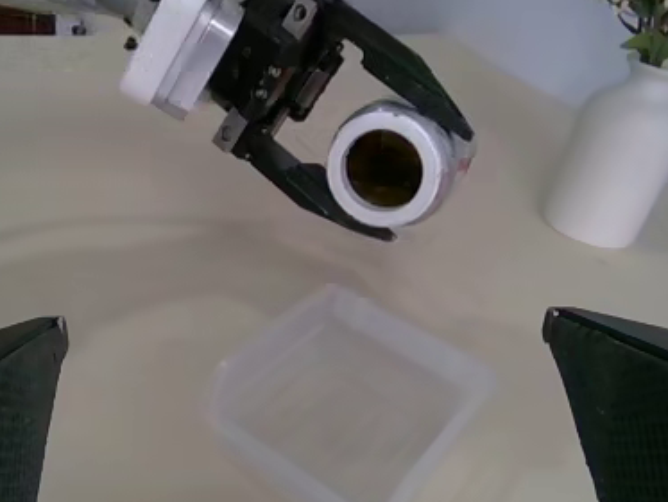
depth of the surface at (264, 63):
12 inches
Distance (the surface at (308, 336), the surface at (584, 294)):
9 inches
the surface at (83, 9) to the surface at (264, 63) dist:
4 inches
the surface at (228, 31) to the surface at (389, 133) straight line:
3 inches
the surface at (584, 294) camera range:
20 inches
